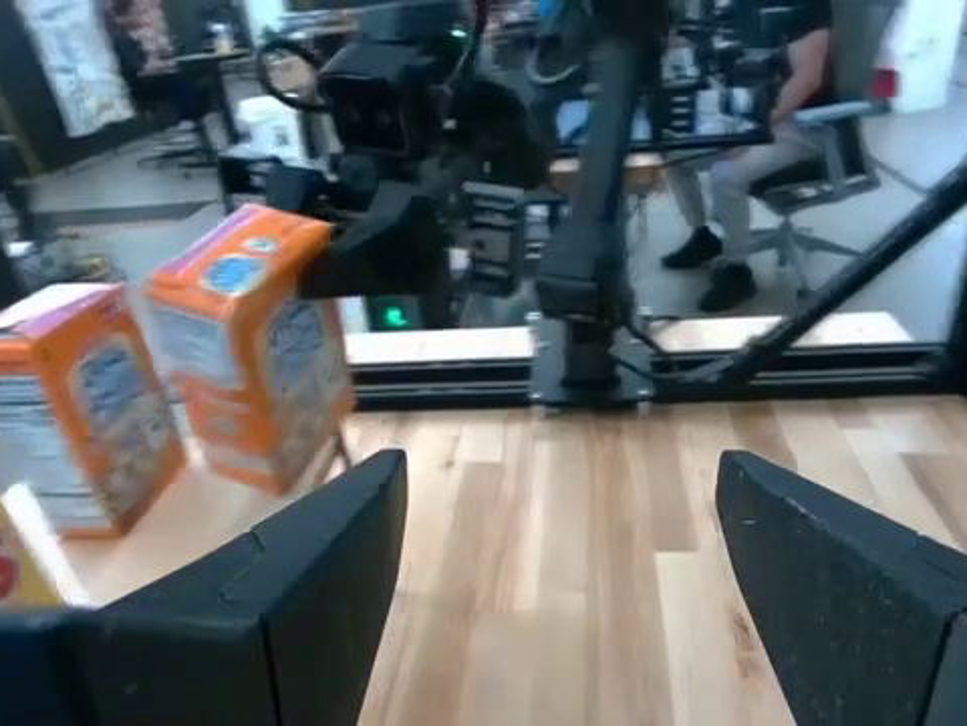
### What distance along the pointing axis separates the jaws from the standing orange box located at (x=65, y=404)?
7.5in

### Lateral shift needed to align the end effector with the standing orange box?
8.9in left

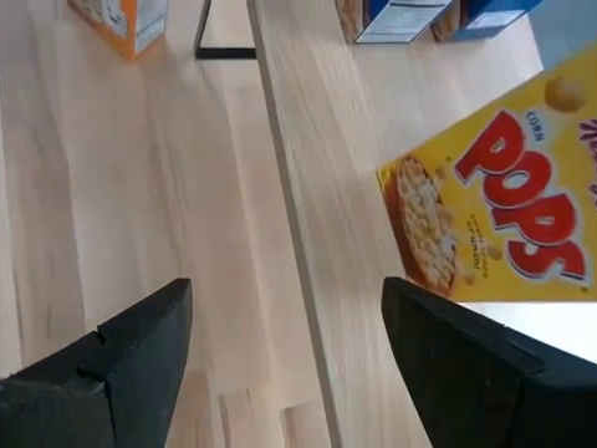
### What distance along the pointing axis separates the jaws from the yellow box located at (x=520, y=212)?
1.4in

### Lateral shift needed to align the end effector with the yellow box located at (x=520, y=212)?
3.2in right

